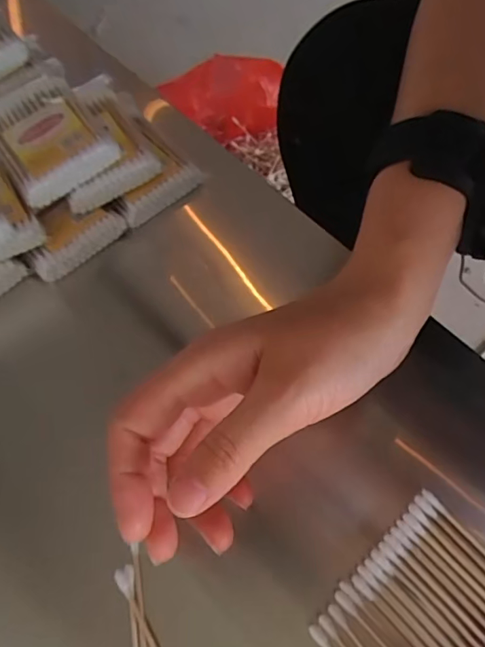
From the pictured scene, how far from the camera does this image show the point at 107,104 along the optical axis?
0.321 metres

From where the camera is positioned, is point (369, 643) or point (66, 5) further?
point (66, 5)

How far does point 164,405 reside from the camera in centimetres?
19.6

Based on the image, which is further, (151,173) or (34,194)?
(151,173)

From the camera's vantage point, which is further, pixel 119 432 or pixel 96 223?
pixel 96 223

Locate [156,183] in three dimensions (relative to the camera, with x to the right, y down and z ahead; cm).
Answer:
(-5.2, -8.6, 31.3)

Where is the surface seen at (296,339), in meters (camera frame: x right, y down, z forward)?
(0.020, 0.006, 0.184)

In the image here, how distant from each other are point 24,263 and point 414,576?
264mm

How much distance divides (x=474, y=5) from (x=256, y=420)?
224 millimetres

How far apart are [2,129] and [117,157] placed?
0.072m

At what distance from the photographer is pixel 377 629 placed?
22.9 centimetres

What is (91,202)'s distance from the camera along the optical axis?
0.299 meters

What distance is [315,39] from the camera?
0.328 metres

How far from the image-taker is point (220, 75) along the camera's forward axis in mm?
636

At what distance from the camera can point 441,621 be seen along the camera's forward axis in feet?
0.763

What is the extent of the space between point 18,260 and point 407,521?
0.828 ft

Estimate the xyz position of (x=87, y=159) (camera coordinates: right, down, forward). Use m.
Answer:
(-0.085, -0.090, 0.282)

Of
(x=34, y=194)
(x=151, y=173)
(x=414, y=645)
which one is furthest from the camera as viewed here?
(x=151, y=173)

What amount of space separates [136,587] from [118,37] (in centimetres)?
151.0

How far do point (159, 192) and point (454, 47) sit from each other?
7.04 inches

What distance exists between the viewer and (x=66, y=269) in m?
0.301

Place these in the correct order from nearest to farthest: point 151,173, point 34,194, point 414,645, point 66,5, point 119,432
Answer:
point 119,432 < point 414,645 < point 34,194 < point 151,173 < point 66,5

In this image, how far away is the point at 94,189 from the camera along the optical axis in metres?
0.294
